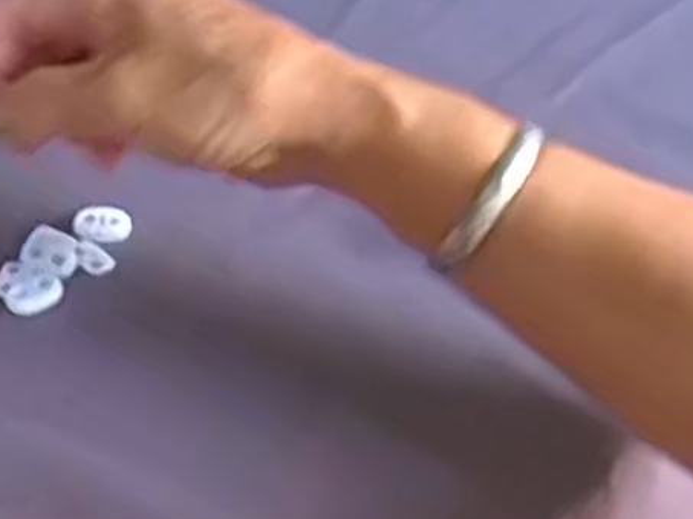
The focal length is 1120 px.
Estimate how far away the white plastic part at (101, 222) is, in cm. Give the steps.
Endpoints: (70, 225), (133, 225)
True size: about 2.5 cm
Apparent size = 133 - 70 = 63 px
Depth = focal length * true size / apparent size = 1120 * 2.5 / 63 = 44.4 cm
